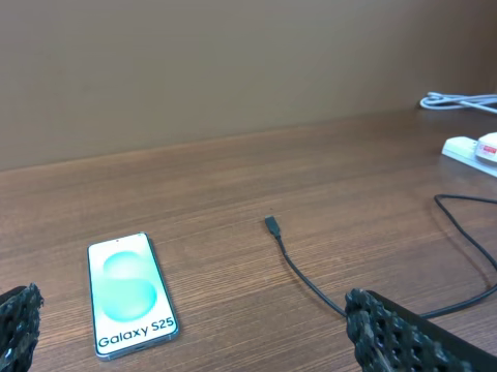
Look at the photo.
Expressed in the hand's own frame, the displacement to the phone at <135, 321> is 5.5 centimeters left, 16.1 centimeters down and 13.8 centimeters forward.
